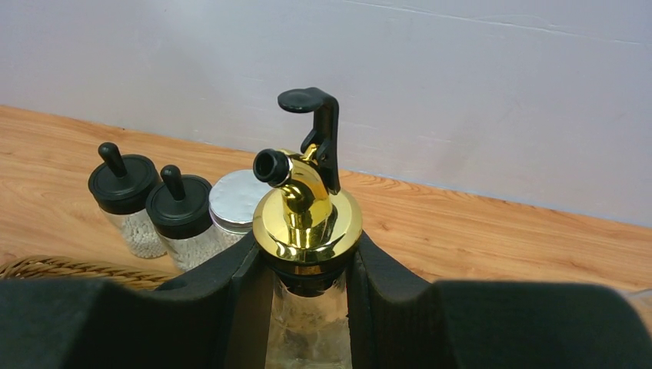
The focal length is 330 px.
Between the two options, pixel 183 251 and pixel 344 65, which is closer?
pixel 183 251

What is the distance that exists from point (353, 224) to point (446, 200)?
0.40 metres

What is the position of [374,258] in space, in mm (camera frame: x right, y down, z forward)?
(15, 22, 95)

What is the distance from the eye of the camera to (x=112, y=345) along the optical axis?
40mm

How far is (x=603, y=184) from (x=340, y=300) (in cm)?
46.9

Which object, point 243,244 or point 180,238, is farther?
point 180,238

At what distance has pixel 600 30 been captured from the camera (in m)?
0.31

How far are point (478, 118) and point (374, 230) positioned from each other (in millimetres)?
187

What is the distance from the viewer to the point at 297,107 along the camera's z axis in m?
0.08

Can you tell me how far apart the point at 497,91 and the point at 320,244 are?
1.152 feet

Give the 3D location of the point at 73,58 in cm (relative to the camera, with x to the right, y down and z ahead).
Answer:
(-34.2, -17.0, 44.8)

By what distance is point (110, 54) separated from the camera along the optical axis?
0.43 meters

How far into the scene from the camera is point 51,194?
435 mm

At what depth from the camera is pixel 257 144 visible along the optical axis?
500 millimetres

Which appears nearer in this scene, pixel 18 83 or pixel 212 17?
pixel 212 17

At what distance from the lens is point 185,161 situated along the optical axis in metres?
0.49

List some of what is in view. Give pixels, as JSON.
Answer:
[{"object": "clear gold-topped bottle", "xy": [308, 207]}]

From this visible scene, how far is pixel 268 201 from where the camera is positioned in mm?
111
